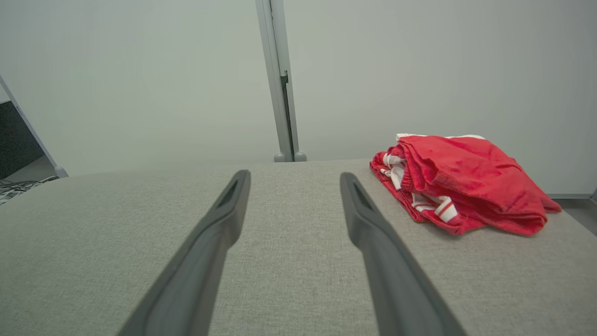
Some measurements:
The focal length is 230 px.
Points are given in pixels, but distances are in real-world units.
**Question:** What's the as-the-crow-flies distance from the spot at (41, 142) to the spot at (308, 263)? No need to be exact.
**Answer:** 124cm

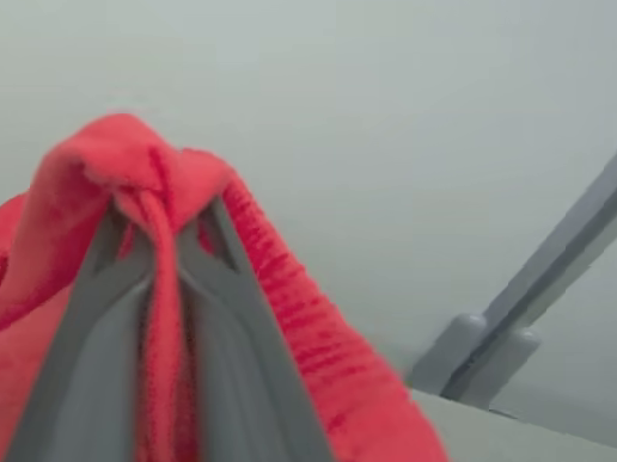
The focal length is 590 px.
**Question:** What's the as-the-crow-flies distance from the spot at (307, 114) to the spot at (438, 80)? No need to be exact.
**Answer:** 13cm

